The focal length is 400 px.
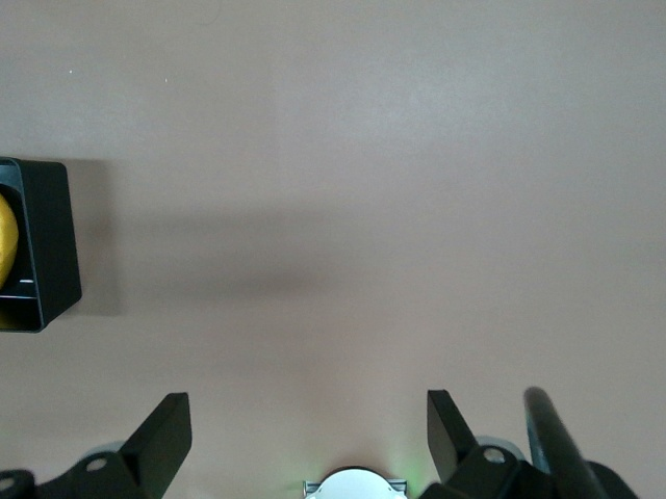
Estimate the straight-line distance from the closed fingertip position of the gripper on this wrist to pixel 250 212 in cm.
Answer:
47.9

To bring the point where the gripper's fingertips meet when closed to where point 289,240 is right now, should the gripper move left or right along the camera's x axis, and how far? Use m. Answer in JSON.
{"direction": "left", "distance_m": 0.060}

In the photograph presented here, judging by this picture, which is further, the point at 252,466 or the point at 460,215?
the point at 252,466

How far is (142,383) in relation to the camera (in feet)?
2.270

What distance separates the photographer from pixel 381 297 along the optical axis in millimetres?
639

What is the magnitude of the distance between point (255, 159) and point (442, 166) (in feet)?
0.901

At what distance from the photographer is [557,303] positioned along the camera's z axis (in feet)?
2.075

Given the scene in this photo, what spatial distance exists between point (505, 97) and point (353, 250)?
1.006 feet

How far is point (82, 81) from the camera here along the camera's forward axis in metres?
0.573

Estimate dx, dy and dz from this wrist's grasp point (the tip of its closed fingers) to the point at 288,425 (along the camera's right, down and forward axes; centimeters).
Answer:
(-7.1, 24.7, 54.0)

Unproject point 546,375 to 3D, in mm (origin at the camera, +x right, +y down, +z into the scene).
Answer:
(351, 207, 664)

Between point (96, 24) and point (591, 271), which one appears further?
point (591, 271)

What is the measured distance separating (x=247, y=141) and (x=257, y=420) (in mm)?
471

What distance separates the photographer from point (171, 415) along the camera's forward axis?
0.132 m

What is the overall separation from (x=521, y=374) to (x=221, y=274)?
20.45 inches

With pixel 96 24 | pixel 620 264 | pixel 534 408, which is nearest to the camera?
pixel 534 408

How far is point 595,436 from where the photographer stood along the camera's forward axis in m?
0.689

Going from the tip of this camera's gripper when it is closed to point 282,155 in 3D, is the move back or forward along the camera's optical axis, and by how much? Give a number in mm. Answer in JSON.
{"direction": "forward", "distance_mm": 426}

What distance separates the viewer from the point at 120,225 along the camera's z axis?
62.3 centimetres

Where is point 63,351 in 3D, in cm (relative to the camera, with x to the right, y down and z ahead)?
(-46.4, 17.2, 68.1)

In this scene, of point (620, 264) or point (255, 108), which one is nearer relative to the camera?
point (255, 108)

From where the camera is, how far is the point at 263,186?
602 millimetres

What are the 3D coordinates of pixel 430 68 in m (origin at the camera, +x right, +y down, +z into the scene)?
(0.131, -0.254, 0.554)

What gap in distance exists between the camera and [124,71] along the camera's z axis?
56.7 cm

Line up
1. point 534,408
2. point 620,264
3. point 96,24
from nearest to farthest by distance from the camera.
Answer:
point 534,408
point 96,24
point 620,264

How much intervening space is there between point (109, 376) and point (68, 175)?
1.130 feet

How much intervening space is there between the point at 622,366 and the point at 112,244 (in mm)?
848
